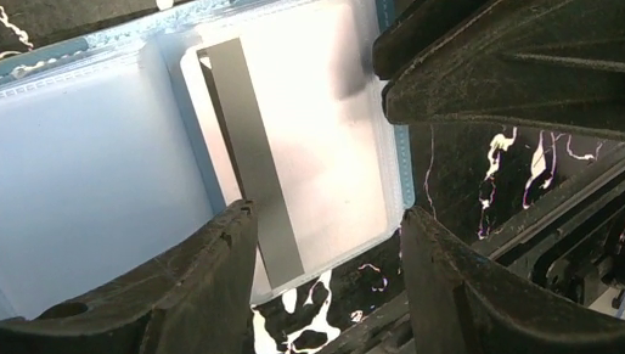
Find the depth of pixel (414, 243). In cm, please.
Around 12.6 cm.
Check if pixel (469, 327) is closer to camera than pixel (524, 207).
Yes.
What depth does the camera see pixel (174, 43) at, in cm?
Around 13.8 cm.
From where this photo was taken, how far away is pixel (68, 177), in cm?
Around 13.3 cm.
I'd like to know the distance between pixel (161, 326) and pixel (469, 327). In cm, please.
Around 4.3 cm.
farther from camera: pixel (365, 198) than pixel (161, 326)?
Yes.
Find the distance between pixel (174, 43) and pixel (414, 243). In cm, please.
Around 8.0 cm.
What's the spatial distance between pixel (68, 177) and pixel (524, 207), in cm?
Around 24.3 cm.
